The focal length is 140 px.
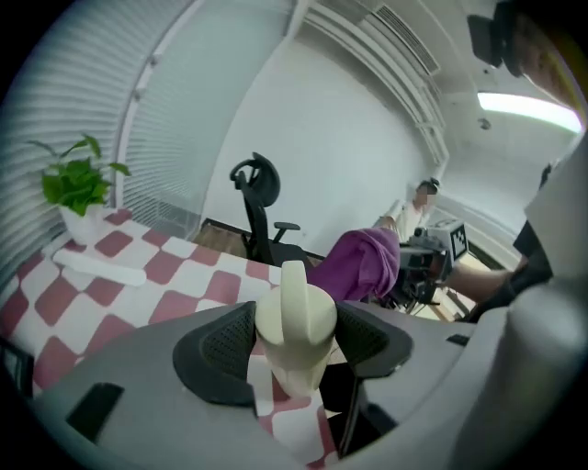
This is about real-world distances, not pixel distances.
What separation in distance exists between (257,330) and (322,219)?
1961 mm

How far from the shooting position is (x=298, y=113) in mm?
1227

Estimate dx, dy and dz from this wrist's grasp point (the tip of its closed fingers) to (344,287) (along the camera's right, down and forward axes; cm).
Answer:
(7.0, 3.3, 9.8)

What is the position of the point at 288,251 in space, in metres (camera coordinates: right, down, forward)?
(-0.063, 0.144, 1.164)

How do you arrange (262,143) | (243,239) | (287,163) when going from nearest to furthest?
1. (243,239)
2. (262,143)
3. (287,163)

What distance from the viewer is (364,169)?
5.966 ft

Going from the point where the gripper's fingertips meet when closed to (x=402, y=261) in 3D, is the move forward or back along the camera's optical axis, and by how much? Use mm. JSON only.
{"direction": "forward", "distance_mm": 73}

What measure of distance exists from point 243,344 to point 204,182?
4.792ft

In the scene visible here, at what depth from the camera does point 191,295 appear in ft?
0.690

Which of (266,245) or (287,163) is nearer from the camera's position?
(266,245)

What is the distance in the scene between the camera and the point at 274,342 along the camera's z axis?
2.60 inches

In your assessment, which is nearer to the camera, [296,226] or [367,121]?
[296,226]

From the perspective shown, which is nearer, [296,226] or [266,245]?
[266,245]

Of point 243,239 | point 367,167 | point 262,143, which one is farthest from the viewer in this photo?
point 367,167

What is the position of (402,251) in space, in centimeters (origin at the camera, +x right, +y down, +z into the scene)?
(16.8, 2.7, 18.6)

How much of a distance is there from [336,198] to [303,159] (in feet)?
2.386

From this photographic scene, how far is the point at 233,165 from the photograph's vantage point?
1.290 metres

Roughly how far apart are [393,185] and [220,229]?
289.7cm

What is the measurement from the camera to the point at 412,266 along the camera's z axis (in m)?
0.180

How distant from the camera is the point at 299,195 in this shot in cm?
170.4

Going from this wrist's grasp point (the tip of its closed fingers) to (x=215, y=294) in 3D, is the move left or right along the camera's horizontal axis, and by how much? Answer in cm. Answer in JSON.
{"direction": "left", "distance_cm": 16.6}

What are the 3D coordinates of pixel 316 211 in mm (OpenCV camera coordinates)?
(290, -311, 1887)

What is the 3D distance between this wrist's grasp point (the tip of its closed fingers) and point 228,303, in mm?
206

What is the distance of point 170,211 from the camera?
694mm

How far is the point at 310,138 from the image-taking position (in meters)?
1.399

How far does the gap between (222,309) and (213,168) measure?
61.93 inches

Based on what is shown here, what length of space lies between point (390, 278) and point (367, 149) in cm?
219.8
